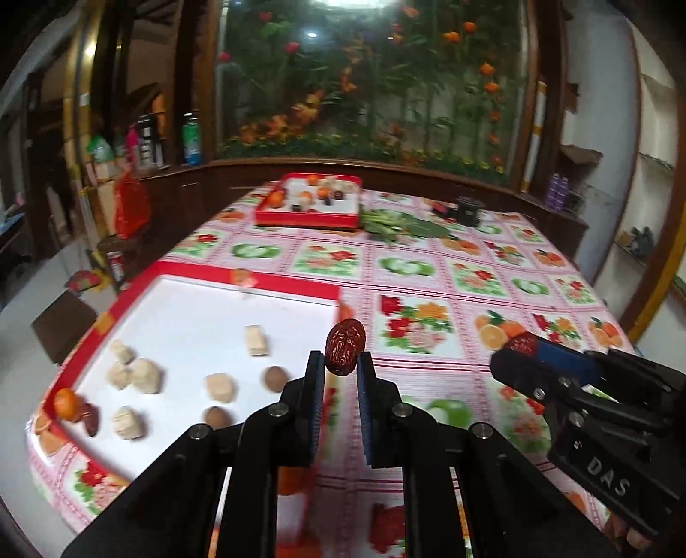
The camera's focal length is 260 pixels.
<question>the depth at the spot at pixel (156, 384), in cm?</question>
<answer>Depth: 15.6cm.</answer>
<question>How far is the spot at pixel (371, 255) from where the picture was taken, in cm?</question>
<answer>Maybe 36.3cm.</answer>
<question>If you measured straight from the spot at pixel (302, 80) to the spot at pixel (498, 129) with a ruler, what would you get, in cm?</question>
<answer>Best guess: 97.3cm.</answer>
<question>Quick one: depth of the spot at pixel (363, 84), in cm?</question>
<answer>It's 89.6cm away.</answer>
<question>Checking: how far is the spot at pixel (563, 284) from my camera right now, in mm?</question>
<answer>337mm.</answer>
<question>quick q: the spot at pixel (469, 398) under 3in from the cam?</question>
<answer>no</answer>
